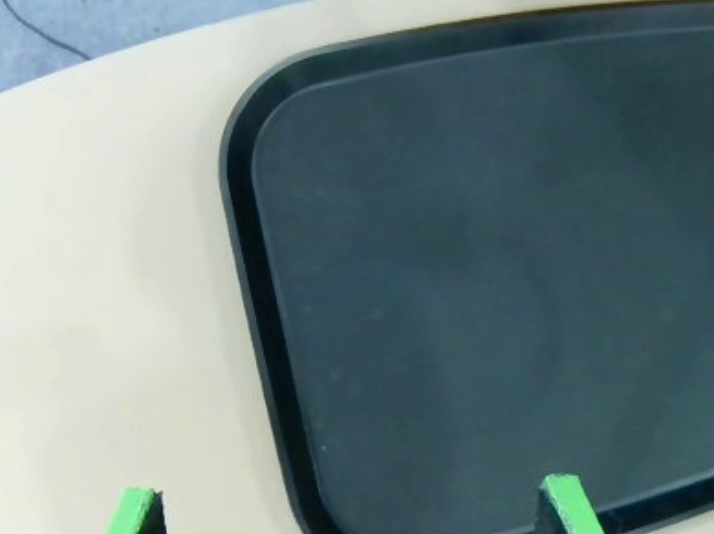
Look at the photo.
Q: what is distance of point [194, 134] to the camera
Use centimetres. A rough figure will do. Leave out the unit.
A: 33
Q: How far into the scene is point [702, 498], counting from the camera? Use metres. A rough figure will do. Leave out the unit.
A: 0.29
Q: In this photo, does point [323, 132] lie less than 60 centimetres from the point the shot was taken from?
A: Yes
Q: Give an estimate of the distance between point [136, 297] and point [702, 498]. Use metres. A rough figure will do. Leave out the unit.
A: 0.30
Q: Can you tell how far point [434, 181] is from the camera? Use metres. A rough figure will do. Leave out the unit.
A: 0.32
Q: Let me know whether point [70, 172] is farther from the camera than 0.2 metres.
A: Yes
